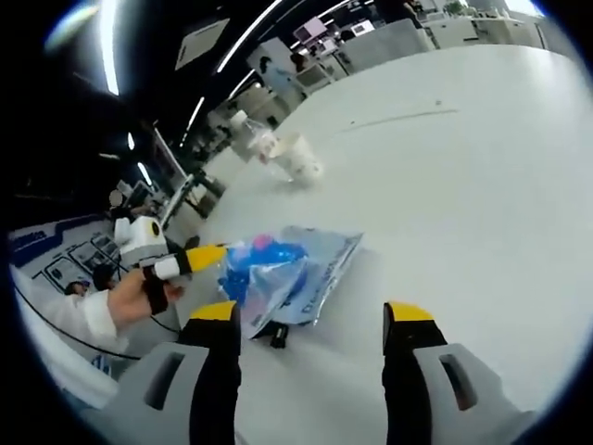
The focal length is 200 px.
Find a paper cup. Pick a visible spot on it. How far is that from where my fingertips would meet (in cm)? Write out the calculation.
Where the fingertips would meet: at (323, 296), depth ≈ 12.8 cm
Paper cup: at (293, 155), depth ≈ 29.9 cm
Forward = object depth - fingertip depth = 29.9 - 12.8 = 17.1 cm
Right of the fingertips ≈ -3.3 cm
Down from the fingertips ≈ -15.2 cm
Straight-line distance = sqrt(forward^2 + right^2 + down^2) = sqrt(17.1^2 + (-3.3)^2 + (-15.2)^2) = 23.1 cm
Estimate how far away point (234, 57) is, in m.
3.37
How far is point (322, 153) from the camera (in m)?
0.39
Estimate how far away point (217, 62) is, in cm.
312.7
